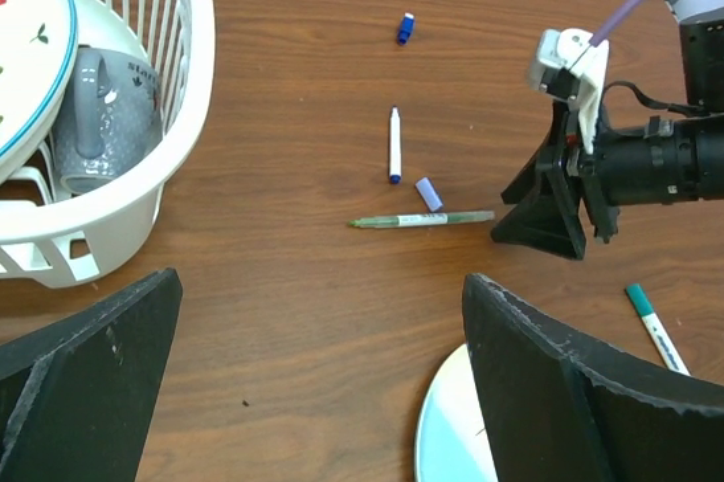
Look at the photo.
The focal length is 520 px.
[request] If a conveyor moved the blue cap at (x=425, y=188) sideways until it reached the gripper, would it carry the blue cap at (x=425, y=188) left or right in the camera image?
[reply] left
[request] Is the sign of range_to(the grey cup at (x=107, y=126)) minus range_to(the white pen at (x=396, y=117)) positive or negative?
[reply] negative
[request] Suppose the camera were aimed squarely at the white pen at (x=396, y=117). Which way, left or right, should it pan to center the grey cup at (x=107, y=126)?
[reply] left
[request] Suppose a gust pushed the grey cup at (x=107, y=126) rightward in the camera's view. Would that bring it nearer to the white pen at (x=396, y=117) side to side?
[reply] yes
